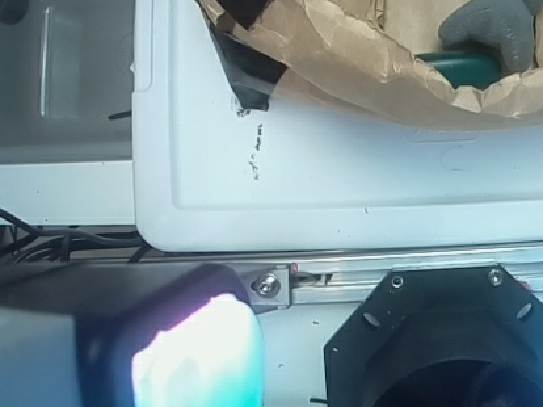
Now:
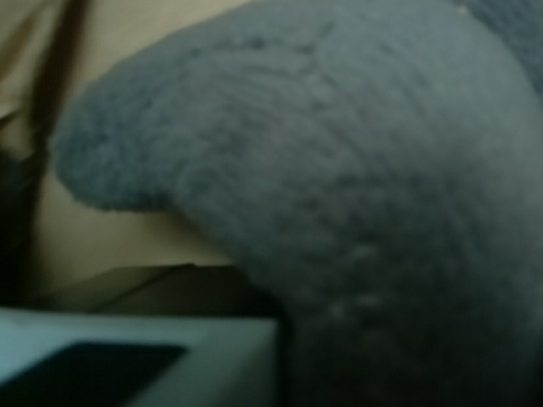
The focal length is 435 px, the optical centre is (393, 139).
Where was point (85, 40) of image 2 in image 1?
out of view
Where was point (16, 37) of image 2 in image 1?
out of view
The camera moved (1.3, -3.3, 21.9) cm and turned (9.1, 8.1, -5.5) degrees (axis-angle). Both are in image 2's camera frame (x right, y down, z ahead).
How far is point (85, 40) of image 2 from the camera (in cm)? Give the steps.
In image 1: out of view, so can't triangulate
Estimated depth ≈ 6.9 cm
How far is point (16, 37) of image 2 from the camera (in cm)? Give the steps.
In image 1: out of view, so can't triangulate
Estimated depth ≈ 6.6 cm
